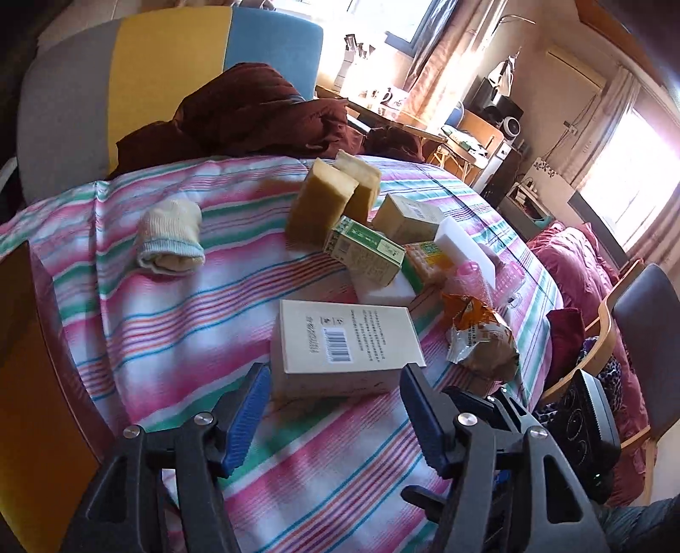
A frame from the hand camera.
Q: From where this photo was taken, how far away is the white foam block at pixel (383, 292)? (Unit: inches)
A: Roughly 9.7 inches from the viewpoint.
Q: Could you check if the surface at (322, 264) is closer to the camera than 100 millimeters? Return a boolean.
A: false
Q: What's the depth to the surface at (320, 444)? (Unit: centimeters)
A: Estimated at 15.9 centimeters.
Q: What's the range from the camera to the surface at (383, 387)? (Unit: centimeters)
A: Approximately 17.8 centimeters.
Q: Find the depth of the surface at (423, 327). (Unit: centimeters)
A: Around 25.9 centimeters.
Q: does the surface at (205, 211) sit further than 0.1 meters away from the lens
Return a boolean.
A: true
